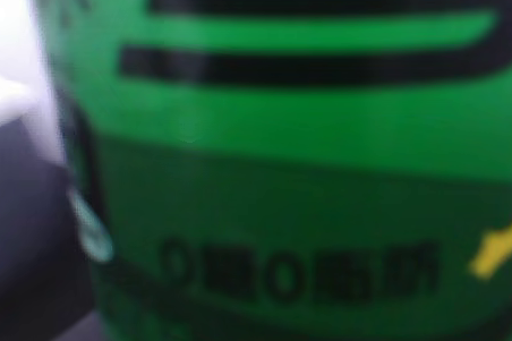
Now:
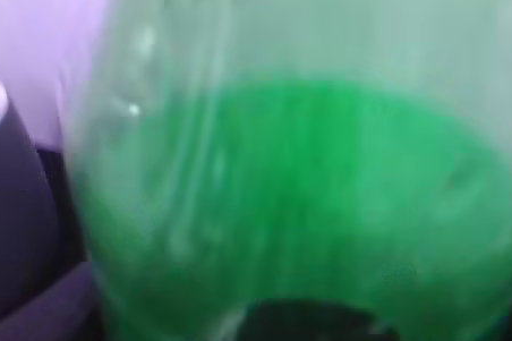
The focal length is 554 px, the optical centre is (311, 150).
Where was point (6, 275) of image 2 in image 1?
out of view
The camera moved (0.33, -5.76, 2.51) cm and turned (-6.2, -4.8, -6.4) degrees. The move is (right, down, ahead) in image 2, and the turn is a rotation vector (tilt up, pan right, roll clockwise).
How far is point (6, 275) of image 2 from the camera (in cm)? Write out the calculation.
In image 1: out of view, so can't triangulate
Depth by eye ≈ 21.4 cm
